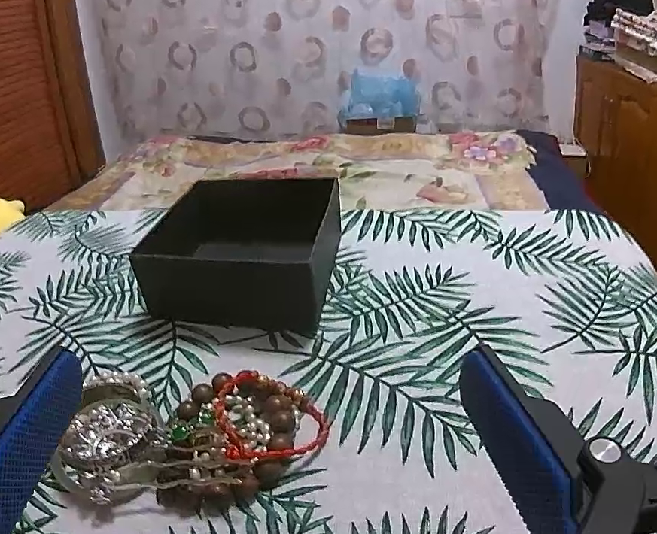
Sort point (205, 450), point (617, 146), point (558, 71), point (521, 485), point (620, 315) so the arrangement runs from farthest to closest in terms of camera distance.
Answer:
point (558, 71)
point (617, 146)
point (620, 315)
point (205, 450)
point (521, 485)

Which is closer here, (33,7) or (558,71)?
(33,7)

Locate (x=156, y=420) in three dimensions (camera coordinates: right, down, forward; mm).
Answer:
(-91, 86, 231)

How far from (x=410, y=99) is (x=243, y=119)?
828 mm

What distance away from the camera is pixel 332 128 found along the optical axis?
2.196 meters

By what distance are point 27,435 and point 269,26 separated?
2.206 metres

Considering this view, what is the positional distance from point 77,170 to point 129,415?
1.428 metres

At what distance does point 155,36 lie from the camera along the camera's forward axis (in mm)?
1991

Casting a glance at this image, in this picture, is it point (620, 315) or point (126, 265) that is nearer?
point (620, 315)

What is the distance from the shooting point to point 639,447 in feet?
0.657

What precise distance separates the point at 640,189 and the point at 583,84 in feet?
2.276

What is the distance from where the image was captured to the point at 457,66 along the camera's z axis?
6.419 ft

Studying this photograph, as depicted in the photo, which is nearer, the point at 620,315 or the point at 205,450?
the point at 205,450

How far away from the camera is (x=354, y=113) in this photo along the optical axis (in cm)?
201.4

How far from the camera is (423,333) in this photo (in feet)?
0.983

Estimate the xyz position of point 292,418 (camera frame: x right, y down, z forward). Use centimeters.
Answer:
(-1.7, 7.9, 23.3)

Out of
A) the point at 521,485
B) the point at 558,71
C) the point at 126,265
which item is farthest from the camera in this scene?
the point at 558,71

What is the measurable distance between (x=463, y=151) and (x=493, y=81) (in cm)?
84.0

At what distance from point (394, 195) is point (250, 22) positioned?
4.412 ft

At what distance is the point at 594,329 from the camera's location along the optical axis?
0.926 feet

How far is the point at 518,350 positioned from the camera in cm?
27.8

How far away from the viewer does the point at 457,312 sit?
1.031 ft

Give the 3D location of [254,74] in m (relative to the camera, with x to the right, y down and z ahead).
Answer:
(-0.342, -0.924, 2.071)
